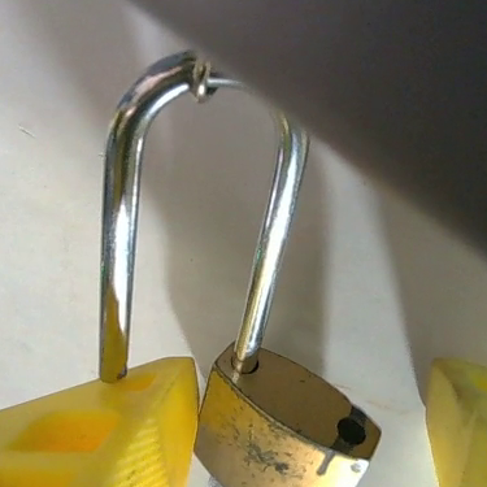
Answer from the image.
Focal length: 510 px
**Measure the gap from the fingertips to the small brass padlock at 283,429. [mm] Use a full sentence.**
The Euclidean distance from the gripper fingertips to the small brass padlock at 283,429 is 13 mm.

